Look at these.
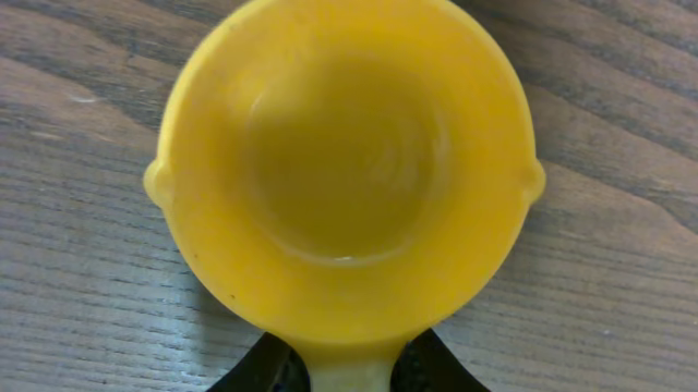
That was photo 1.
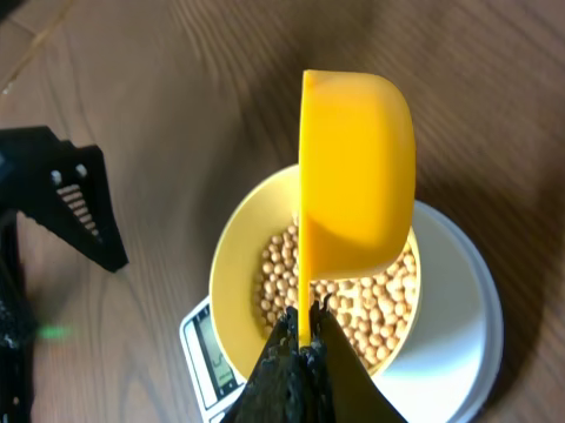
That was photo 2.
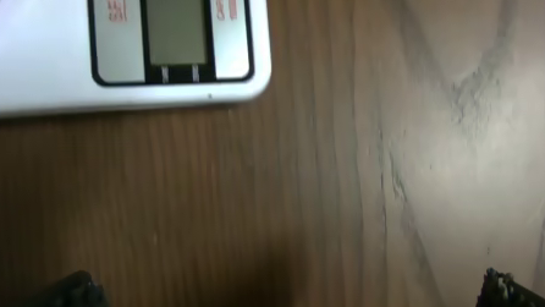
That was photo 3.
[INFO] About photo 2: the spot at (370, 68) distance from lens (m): 0.30
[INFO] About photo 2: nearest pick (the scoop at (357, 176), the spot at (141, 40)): scoop at (357, 176)
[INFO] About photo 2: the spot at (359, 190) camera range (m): 0.10
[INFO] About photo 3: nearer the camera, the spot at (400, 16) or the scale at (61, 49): scale at (61, 49)
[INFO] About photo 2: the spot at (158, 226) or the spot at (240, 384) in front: spot at (240, 384)
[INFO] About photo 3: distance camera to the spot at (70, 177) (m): 0.16
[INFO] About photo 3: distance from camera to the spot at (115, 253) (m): 0.16
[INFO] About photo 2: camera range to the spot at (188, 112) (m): 0.42
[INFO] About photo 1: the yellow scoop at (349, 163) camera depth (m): 0.09
